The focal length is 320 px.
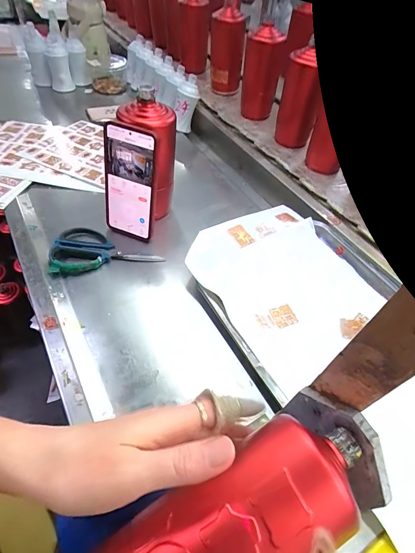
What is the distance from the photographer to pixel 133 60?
93.9 cm

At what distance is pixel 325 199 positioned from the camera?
0.599 metres

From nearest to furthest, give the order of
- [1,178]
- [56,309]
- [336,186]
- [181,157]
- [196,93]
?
[56,309] → [1,178] → [336,186] → [196,93] → [181,157]

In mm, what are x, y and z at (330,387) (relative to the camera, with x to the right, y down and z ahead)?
(103, 93, 264)

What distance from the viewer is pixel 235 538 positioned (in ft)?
0.628

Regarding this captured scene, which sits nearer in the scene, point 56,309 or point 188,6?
point 56,309

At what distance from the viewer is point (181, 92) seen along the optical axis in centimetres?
77.1

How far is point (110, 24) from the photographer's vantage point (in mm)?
1246

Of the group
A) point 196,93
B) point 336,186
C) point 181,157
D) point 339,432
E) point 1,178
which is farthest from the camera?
point 181,157

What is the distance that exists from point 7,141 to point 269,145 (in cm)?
56.8

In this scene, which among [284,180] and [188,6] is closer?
[284,180]

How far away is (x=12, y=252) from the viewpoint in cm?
107.8

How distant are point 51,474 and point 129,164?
389 millimetres

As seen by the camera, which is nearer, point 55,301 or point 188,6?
point 55,301

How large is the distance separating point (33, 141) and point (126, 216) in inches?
14.22

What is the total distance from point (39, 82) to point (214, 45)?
49.6 centimetres

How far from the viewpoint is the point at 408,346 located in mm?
189

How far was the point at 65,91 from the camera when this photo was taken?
35.76 inches

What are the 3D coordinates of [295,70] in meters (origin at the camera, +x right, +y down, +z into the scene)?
(0.176, -0.414, 0.634)

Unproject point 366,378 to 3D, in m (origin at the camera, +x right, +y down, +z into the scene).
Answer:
(0.114, 0.073, 0.227)

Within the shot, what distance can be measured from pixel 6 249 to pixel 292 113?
0.984 metres

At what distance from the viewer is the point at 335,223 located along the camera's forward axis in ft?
1.792

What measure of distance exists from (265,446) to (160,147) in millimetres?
393
